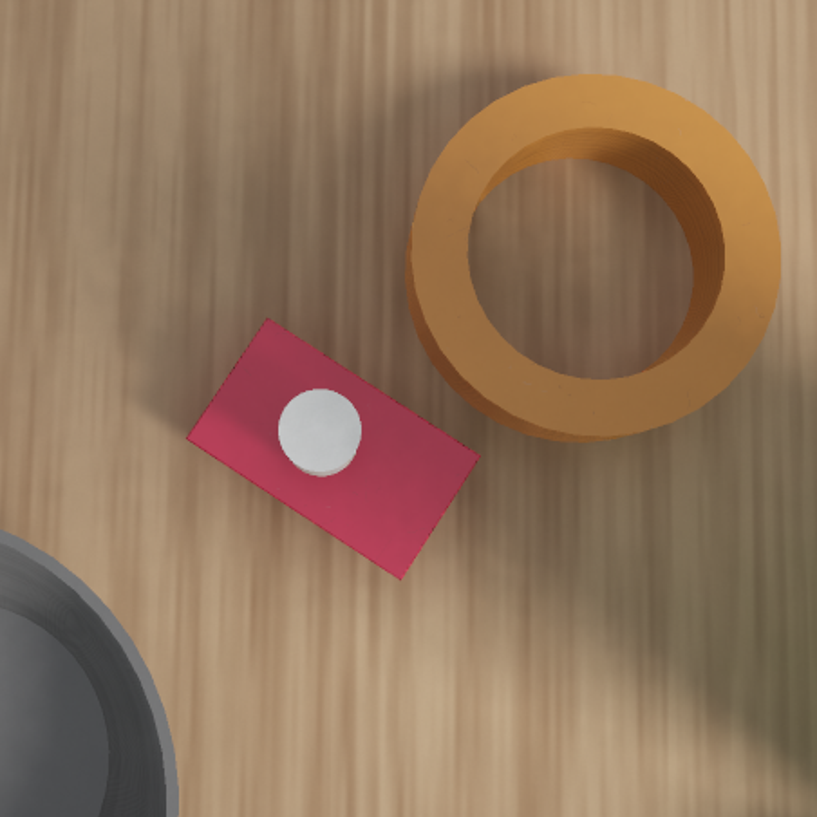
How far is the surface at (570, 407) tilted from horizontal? 0°
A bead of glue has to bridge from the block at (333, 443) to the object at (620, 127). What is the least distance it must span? 0.6in
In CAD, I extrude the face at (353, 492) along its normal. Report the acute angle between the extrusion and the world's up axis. 0°
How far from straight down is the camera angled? 8°
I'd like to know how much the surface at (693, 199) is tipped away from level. 90°
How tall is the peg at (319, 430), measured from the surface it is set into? 1.2in
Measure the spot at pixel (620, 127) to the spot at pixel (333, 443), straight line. 5.2in
